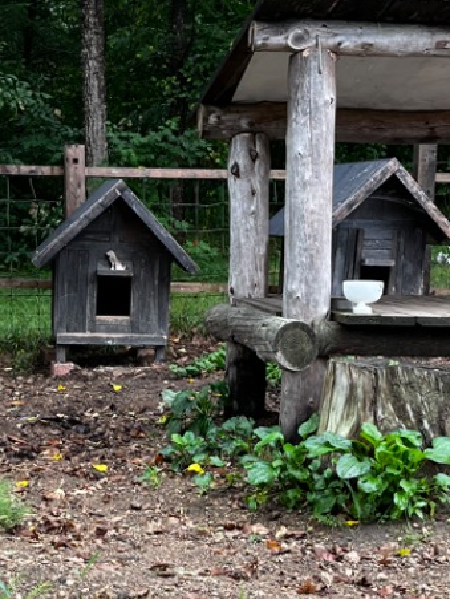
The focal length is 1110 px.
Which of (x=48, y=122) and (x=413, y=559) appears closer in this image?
(x=413, y=559)

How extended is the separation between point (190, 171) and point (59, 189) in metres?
7.61

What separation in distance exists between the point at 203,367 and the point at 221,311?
1959 mm

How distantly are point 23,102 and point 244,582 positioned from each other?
12033mm

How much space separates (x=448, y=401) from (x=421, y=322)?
2.39 ft

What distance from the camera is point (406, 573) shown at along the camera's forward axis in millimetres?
4664

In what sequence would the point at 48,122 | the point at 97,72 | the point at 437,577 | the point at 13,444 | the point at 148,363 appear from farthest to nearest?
1. the point at 48,122
2. the point at 97,72
3. the point at 148,363
4. the point at 13,444
5. the point at 437,577

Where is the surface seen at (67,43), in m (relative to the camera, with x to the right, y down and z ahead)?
(-2.79, -4.48, 19.85)

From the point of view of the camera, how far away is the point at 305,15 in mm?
6034

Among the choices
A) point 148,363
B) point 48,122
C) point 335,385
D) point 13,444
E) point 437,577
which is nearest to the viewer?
point 437,577

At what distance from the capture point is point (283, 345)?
605 cm

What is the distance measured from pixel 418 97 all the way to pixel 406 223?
217 centimetres

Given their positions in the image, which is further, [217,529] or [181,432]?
[181,432]

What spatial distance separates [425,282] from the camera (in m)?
9.97

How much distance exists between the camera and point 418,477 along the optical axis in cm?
550

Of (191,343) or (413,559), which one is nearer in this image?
(413,559)

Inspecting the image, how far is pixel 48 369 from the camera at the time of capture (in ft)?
32.3

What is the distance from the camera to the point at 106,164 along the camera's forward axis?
15.5 m

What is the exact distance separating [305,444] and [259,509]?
1.36 ft

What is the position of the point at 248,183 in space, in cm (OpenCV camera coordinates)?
(16, -81, 802)

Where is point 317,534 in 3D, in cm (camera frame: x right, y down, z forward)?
(44, 110, 518)

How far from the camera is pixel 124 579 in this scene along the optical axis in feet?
14.1

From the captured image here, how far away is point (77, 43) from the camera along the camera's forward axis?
19718 millimetres
